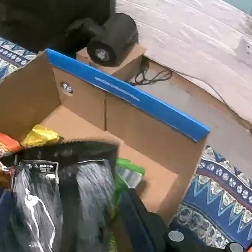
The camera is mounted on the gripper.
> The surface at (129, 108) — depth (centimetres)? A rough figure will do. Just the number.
26
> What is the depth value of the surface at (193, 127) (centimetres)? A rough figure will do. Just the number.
22
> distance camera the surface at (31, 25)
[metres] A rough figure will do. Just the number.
0.55
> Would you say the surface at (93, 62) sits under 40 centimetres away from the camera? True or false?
false
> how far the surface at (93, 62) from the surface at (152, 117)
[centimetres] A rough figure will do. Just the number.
59
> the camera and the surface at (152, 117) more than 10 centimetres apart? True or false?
true
